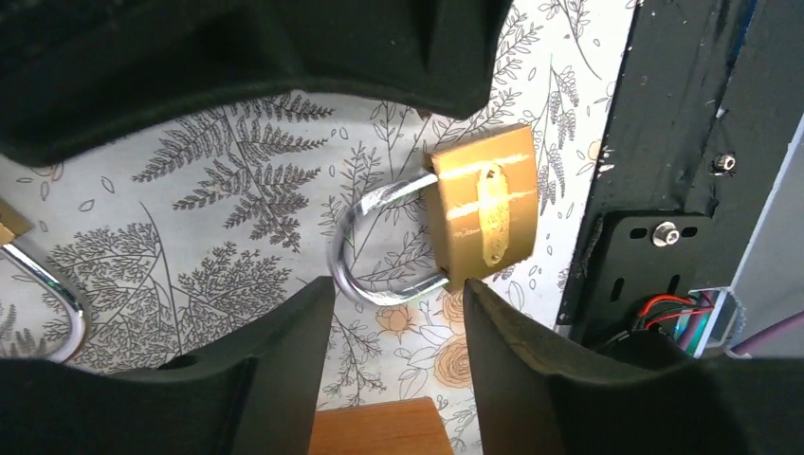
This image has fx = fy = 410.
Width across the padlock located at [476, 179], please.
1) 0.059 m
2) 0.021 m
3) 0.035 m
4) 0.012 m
1
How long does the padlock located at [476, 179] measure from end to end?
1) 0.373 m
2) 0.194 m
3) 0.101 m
3
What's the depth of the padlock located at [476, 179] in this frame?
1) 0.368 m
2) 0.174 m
2
